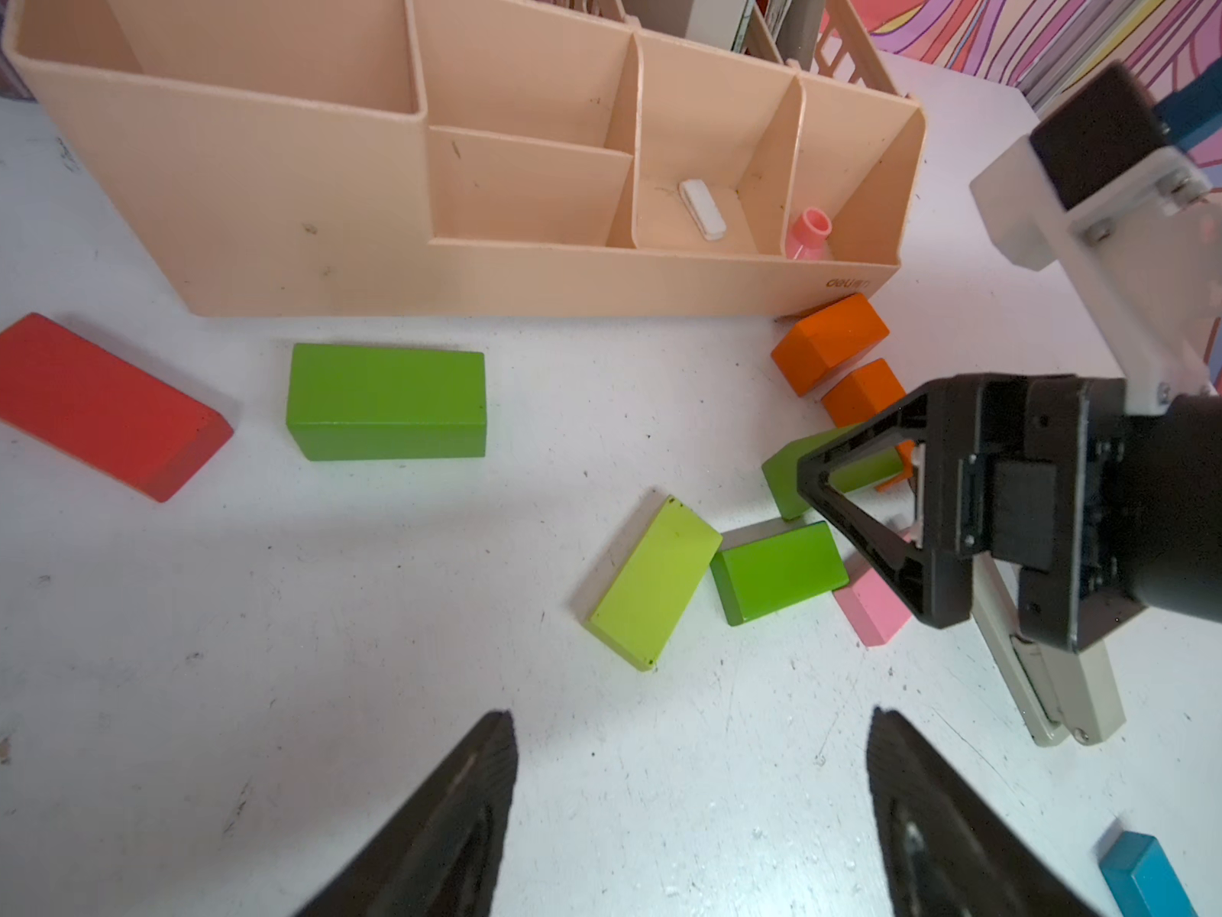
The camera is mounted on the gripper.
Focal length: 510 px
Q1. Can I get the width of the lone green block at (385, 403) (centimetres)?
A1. 3.8 centimetres or so.

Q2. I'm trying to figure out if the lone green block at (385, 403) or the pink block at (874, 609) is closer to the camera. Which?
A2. Closer: the lone green block

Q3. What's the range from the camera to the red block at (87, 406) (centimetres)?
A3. Around 15.6 centimetres.

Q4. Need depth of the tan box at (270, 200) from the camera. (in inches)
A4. Roughly 6.1 inches.

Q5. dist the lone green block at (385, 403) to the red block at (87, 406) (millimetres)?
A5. I get 82 millimetres.

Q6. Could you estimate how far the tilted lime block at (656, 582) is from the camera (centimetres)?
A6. Close to 20.2 centimetres.

